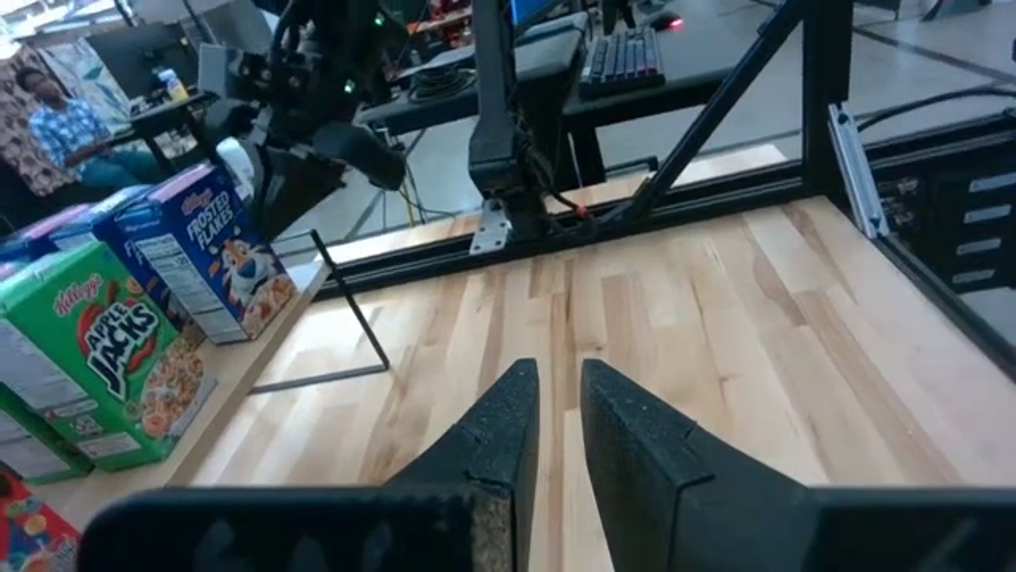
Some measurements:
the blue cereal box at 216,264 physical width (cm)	7.3
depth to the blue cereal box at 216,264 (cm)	38.0
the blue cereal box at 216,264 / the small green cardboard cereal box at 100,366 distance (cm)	11.3
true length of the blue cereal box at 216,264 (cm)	12.4
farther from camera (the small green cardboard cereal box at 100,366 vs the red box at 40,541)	small green cardboard cereal box
